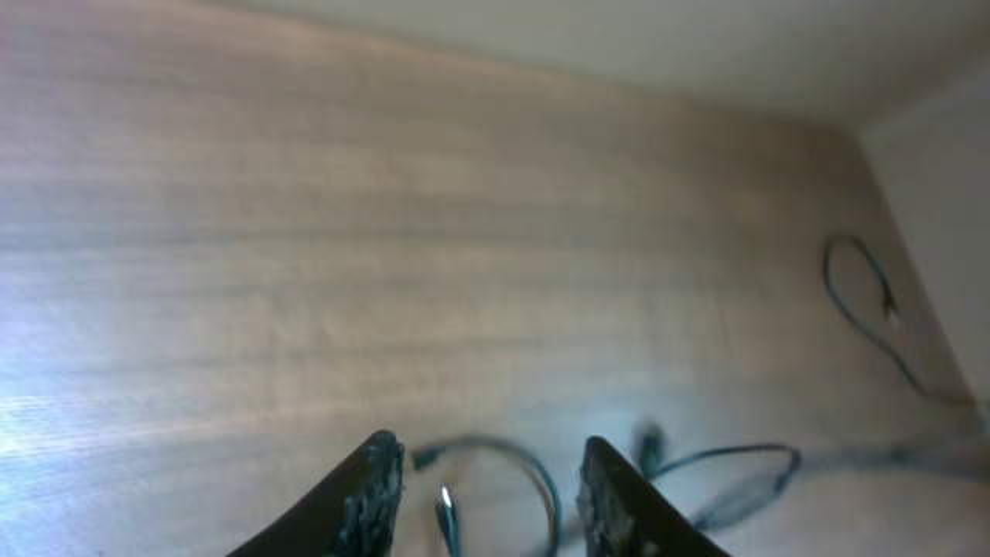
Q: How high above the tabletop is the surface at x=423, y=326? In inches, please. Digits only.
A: 0.0
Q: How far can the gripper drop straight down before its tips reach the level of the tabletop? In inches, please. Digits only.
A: 12.3
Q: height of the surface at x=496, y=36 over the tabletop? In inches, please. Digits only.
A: 1.1
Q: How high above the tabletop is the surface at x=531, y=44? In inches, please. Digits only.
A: 1.2
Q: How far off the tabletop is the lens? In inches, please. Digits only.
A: 16.0
